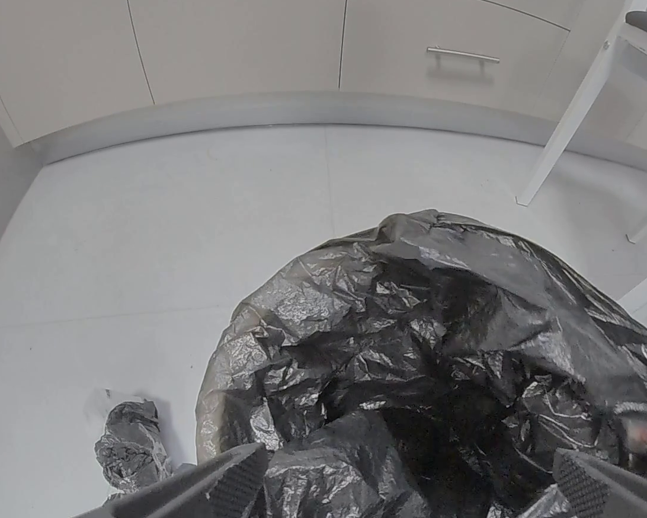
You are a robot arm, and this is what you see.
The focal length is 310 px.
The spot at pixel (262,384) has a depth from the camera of 0.140 m.
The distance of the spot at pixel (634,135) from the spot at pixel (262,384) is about 1.099 m.
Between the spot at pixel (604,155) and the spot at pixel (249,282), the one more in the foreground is the spot at pixel (249,282).
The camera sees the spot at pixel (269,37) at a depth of 0.509 m.
